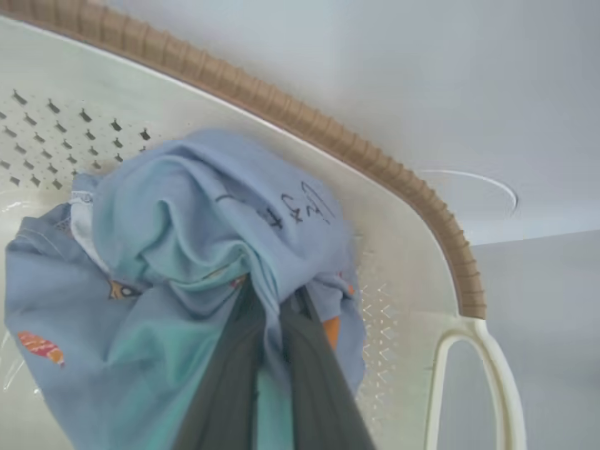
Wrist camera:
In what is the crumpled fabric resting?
It is resting in a pale, perforated basket.
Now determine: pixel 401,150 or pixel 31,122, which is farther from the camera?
pixel 401,150
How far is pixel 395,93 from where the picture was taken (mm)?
125mm
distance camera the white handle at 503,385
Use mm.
128mm
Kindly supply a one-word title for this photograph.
Laundry
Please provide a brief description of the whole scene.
A crumpled light blue and teal piece of fabric with dark markings and small patches of orange lies inside a pale basket with a tan, ribbed rim. The dark fingers of a gripper extend over the fabric from the bottom of the view. Plain white and pale grey surfaces are visible beyond the basket.
